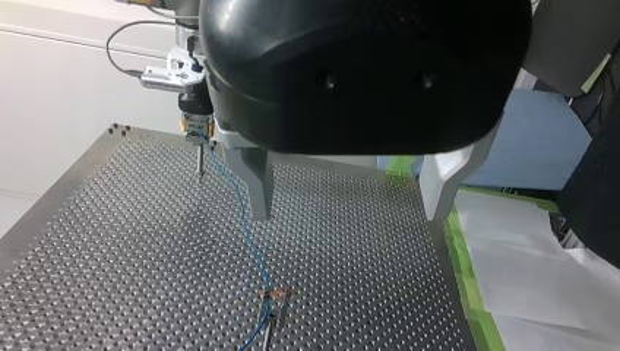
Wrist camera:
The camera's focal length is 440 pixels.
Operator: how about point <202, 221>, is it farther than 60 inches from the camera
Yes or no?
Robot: No.
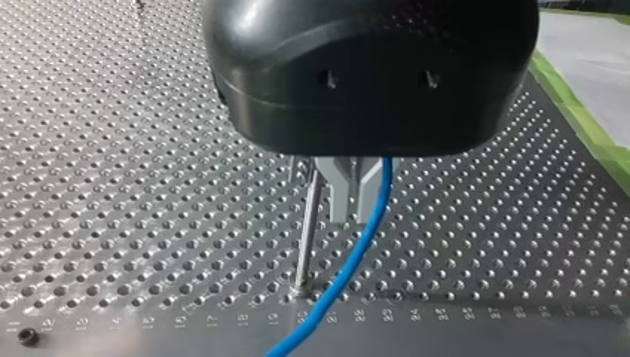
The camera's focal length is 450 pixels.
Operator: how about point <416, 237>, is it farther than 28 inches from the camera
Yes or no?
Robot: No.
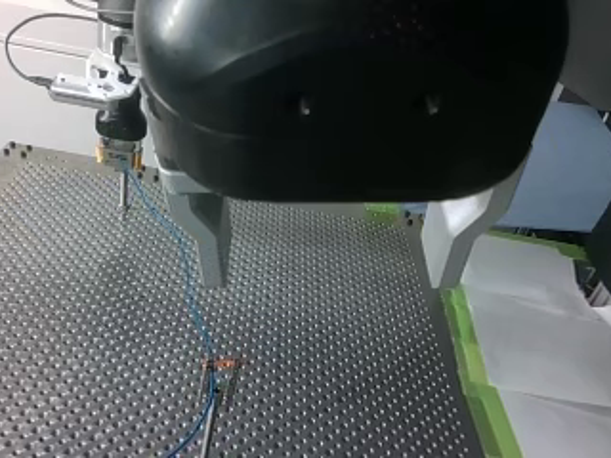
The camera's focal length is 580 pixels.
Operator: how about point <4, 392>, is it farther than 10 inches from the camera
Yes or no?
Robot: Yes.
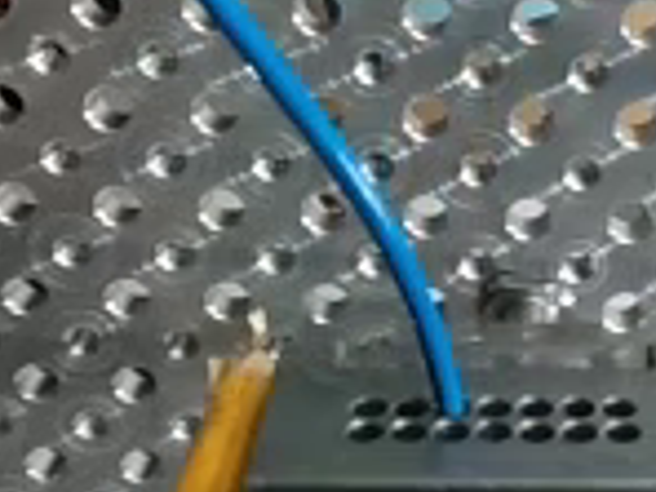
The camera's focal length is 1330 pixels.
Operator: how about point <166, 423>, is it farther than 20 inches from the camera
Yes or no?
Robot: No.
